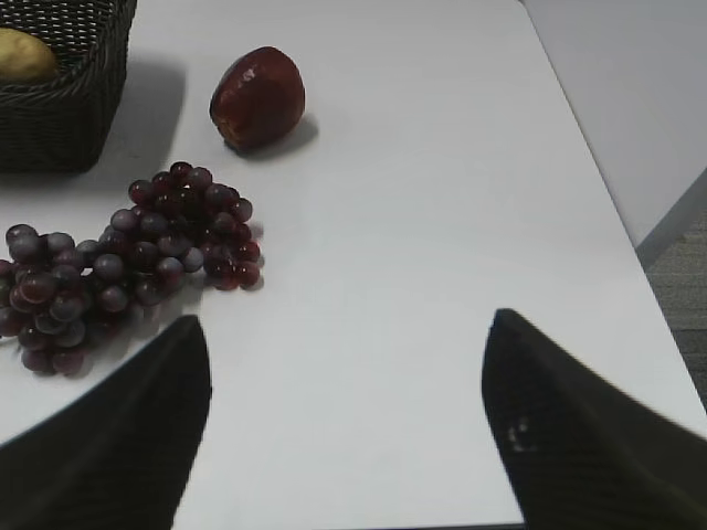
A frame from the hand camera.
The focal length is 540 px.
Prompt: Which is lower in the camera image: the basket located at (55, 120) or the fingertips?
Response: The fingertips.

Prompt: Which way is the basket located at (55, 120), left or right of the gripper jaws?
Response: Left.

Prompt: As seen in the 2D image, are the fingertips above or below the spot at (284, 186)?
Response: Below.

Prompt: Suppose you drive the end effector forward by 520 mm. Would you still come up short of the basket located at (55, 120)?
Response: No.

